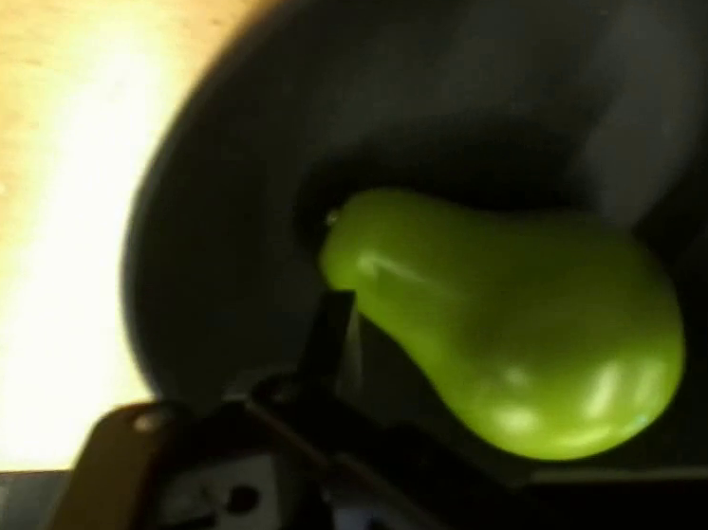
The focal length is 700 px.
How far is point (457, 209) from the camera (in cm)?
17.2
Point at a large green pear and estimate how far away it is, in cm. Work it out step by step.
Position in the image: (522, 300)
Endpoints: (485, 439), (514, 214)
Apparent size = √((514 − 485)² + (439 − 214)²) = 227 px
Real size ≈ 5.4 cm
Depth = focal length × real size / apparent size = 700 × 5.4 / 227 = 16.7 cm
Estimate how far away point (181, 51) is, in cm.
15.2
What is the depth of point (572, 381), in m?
0.15
